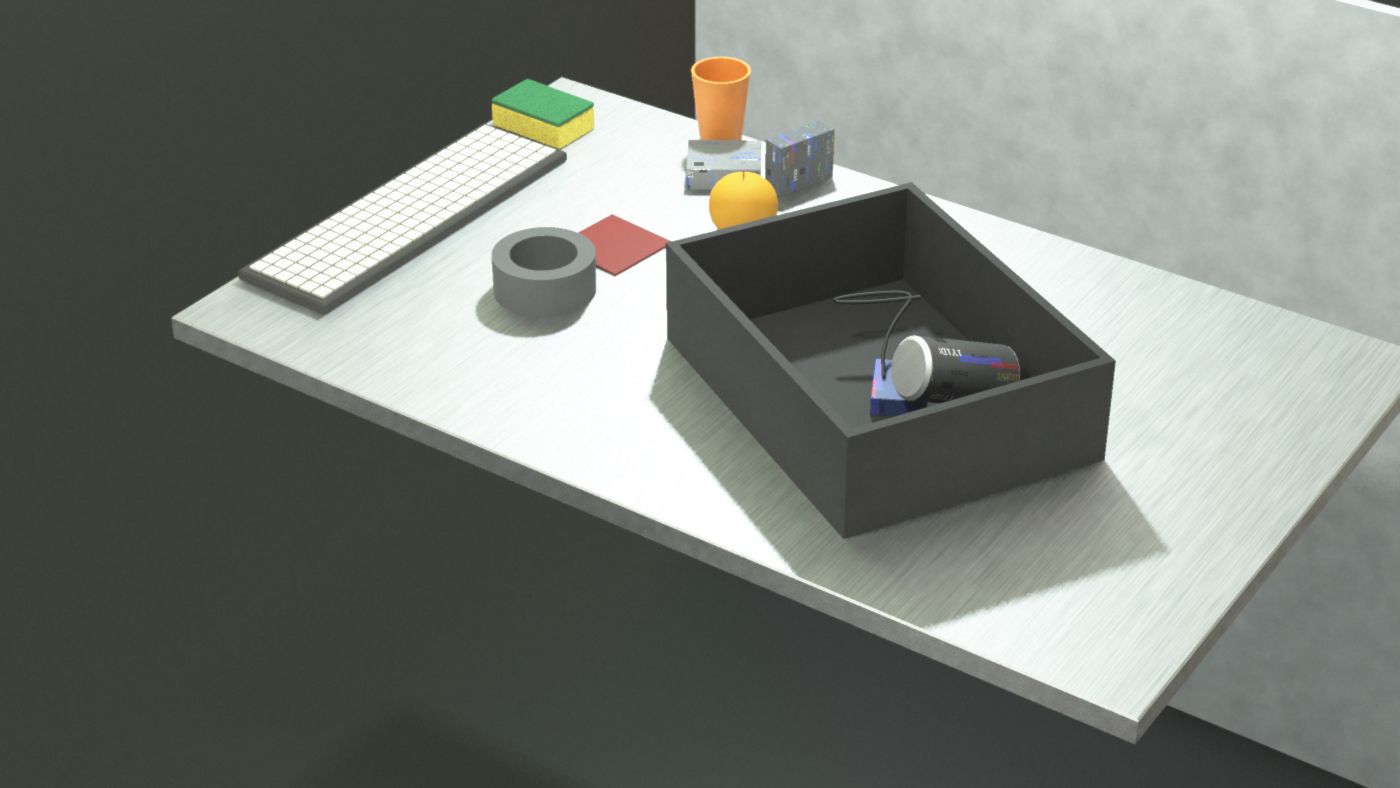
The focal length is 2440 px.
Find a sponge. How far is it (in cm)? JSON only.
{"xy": [543, 113], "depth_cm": 301.2}
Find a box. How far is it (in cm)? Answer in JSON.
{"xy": [799, 157], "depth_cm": 290.2}
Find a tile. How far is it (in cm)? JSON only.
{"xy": [621, 243], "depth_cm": 281.6}
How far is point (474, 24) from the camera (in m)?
5.39
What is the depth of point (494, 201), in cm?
288.9
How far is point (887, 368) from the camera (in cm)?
256.1
